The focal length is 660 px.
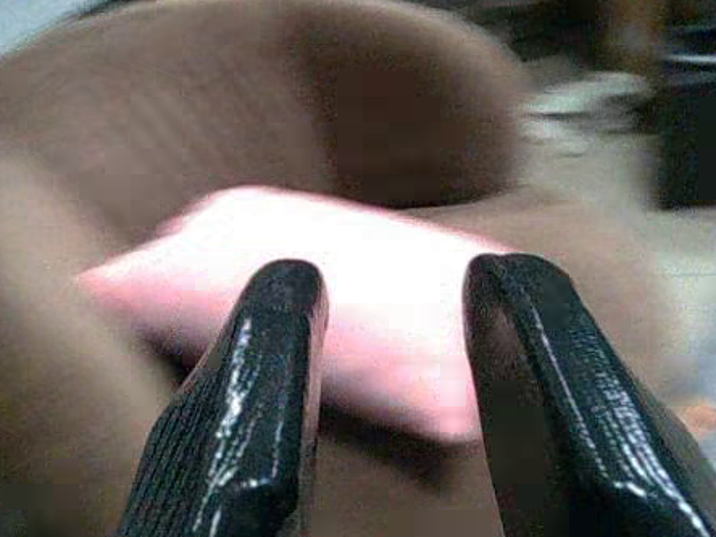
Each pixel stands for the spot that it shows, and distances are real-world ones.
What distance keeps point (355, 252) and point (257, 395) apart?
0.53 meters

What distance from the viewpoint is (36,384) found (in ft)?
1.53

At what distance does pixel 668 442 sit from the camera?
0.203 feet

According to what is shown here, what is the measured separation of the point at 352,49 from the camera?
0.85 m

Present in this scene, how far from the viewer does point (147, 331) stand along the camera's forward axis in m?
0.57

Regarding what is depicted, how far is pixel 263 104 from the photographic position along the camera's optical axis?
843 mm

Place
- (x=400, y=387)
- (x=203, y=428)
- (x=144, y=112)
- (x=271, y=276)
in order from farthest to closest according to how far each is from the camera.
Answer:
1. (x=144, y=112)
2. (x=400, y=387)
3. (x=271, y=276)
4. (x=203, y=428)

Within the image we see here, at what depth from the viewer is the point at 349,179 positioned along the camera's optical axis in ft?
2.97

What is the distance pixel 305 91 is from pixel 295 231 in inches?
11.96

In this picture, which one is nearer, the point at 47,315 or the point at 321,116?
the point at 47,315

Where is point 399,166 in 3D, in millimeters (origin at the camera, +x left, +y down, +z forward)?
(-55, -139, 894)

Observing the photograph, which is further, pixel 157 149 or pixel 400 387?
pixel 157 149

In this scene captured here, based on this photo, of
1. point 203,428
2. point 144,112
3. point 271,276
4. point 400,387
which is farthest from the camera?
point 144,112

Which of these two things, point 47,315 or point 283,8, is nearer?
point 47,315

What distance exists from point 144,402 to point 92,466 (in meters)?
0.07

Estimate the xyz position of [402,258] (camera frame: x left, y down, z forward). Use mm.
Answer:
(-39, -9, 598)

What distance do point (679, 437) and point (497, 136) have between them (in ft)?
2.83

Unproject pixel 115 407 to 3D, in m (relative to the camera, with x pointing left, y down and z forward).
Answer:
(0.186, 0.105, 0.509)

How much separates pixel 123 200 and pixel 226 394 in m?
0.71

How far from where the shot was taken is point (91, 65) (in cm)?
75.0

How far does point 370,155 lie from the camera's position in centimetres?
88.9

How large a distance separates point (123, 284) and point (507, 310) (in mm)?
541

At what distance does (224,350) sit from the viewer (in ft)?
0.24
